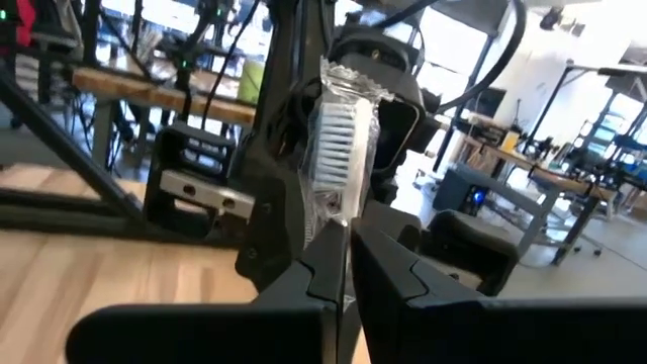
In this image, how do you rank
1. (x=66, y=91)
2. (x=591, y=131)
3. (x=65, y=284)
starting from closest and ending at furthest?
1. (x=65, y=284)
2. (x=66, y=91)
3. (x=591, y=131)

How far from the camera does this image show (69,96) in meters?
1.259

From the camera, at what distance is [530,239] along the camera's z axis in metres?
2.850

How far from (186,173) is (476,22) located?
5.449m

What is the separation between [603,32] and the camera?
4551 mm

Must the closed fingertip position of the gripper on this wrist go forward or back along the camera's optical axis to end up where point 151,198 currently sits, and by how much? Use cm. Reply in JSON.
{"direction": "forward", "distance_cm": 8.1}

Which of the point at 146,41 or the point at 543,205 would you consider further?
the point at 543,205

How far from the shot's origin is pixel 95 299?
1.135ft

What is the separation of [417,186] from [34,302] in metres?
3.789

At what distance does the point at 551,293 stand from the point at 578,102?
2.293 meters

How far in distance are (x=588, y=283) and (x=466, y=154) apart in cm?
161.8

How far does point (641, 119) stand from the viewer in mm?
3268

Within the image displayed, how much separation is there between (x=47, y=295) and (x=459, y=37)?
17.515 feet

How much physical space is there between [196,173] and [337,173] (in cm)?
10.8

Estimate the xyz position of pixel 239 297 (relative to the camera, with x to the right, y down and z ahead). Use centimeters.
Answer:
(-10.3, 14.9, 41.0)

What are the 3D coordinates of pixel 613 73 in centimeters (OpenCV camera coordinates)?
(287.5, -103.7, 319.7)

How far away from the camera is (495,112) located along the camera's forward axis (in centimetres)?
373.6

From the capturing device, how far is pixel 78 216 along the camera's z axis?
43.0cm

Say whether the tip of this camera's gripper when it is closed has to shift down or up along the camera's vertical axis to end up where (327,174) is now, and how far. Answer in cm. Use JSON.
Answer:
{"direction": "up", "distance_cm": 2.0}

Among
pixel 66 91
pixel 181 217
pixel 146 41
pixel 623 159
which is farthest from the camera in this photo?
pixel 623 159

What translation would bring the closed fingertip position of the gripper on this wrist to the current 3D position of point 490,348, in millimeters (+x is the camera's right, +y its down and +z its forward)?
(9, 1, -72)

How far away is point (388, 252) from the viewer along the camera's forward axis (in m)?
0.079

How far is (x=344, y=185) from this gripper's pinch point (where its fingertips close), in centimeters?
2.0

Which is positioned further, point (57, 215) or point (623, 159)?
point (623, 159)

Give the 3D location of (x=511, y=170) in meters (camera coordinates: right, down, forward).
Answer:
(2.026, -0.089, 3.485)

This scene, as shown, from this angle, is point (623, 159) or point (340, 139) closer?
point (340, 139)

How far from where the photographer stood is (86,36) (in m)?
1.392
